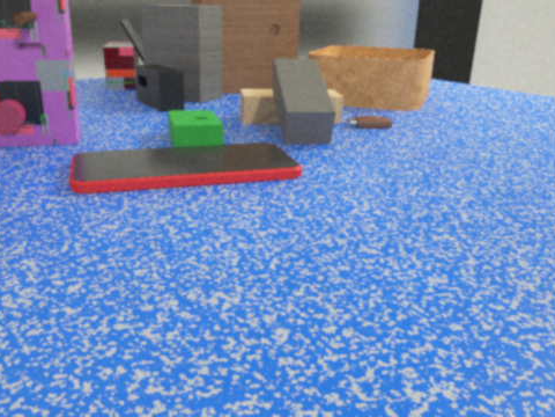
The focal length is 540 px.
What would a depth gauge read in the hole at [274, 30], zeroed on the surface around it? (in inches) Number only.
0.2
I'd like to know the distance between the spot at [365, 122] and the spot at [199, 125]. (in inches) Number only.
6.7
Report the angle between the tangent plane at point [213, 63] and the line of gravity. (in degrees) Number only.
0
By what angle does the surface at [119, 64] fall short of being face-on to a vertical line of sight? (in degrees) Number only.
90
